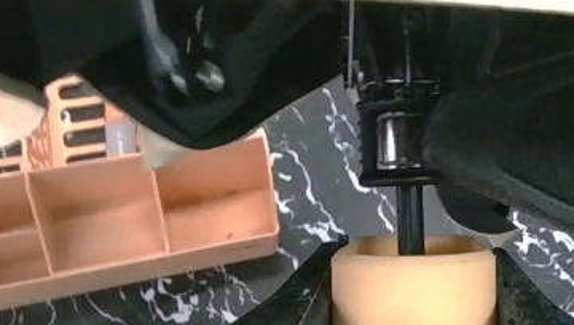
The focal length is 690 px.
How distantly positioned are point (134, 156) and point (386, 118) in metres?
0.415

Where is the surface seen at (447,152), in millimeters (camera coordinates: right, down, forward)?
(27, -2, 111)

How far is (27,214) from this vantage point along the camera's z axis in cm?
53.7

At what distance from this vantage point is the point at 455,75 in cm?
12.2

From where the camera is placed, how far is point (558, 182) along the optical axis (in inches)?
4.37

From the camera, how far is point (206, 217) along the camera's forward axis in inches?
23.29

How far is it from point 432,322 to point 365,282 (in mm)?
13

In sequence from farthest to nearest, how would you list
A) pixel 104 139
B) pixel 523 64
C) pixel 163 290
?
pixel 104 139
pixel 163 290
pixel 523 64

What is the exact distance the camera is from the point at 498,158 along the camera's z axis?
11.1 cm

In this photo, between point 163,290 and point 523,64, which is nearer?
point 523,64

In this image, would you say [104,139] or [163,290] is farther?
[104,139]

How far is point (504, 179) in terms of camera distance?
0.110 metres

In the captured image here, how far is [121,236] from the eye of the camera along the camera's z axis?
0.562 metres

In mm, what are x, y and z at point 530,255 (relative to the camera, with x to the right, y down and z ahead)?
(216, 83, 586)

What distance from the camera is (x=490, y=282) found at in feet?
0.391

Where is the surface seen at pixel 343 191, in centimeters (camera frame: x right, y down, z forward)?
(5.2, 2.6, 61.0)

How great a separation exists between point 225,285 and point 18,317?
0.488 ft

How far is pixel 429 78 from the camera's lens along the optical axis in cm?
12.3

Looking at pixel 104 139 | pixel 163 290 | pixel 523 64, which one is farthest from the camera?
pixel 104 139

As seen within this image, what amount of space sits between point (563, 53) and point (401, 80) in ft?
0.095

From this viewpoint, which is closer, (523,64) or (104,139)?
(523,64)

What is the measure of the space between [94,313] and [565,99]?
0.499 meters
